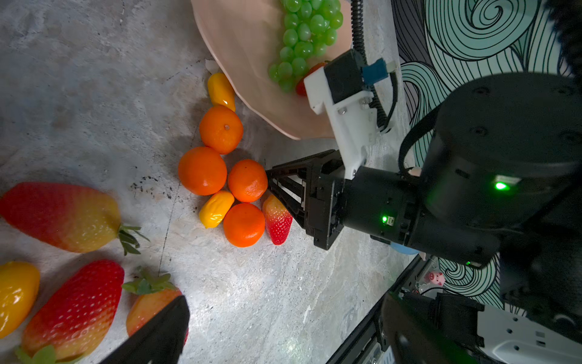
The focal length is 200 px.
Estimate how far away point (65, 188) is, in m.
0.135
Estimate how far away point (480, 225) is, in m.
0.108
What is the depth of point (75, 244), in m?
0.132
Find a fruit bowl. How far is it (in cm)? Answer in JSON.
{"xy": [241, 28], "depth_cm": 24.3}
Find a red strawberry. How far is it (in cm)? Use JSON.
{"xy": [71, 322], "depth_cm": 12.6}
